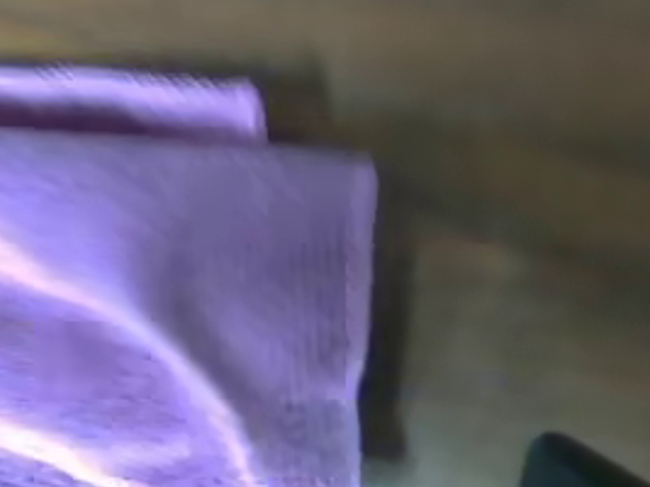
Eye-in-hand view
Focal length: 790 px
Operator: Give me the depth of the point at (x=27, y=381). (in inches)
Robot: 6.3 inches.
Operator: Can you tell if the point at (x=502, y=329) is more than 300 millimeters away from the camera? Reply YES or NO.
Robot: NO.
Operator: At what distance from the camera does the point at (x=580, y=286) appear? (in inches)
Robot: 6.2 inches.
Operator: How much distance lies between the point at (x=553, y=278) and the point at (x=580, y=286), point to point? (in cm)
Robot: 0.5 centimeters.
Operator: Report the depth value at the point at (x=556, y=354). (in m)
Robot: 0.158 meters.
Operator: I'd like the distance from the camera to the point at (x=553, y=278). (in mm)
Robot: 159 millimeters.
